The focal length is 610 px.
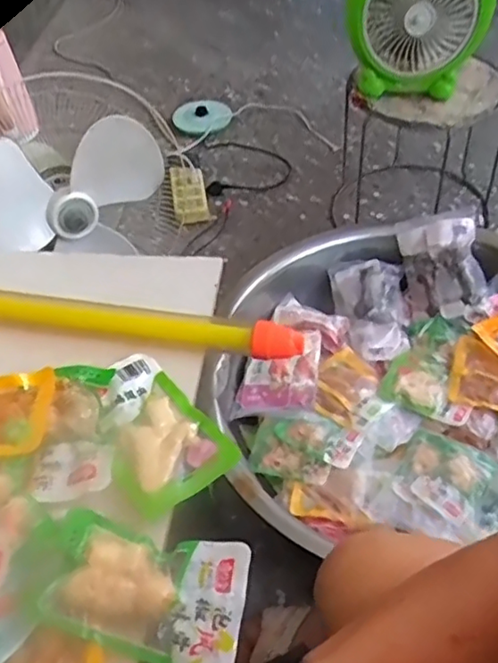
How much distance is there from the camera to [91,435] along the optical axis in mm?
448

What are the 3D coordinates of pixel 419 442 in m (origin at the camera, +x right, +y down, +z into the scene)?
(0.252, 0.164, 0.892)

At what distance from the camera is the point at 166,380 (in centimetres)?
50.2

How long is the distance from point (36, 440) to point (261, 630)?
1.540 ft

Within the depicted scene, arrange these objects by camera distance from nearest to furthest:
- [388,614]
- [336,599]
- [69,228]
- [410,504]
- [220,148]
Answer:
[388,614] → [336,599] → [410,504] → [69,228] → [220,148]

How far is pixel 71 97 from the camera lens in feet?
5.534

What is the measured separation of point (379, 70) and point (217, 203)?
47.8 cm

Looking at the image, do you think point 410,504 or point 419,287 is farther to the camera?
point 419,287

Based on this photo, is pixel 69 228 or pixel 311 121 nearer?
pixel 69 228

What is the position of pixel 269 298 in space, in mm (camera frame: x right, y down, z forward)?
(37, -58, 1127)

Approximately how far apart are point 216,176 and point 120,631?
4.277 ft

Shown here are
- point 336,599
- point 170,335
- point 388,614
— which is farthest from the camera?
point 170,335

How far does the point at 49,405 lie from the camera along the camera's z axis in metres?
0.458

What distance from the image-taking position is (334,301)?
1.083 metres

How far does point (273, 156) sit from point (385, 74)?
49.8cm

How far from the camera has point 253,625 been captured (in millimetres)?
799

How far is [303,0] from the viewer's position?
88.82 inches

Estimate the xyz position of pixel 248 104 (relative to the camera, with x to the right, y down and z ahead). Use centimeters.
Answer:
(0.0, -61.2, 174.8)

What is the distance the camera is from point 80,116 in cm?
170.7

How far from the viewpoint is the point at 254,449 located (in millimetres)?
922

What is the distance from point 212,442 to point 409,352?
2.129ft

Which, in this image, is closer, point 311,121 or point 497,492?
point 497,492

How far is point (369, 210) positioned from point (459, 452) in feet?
2.367
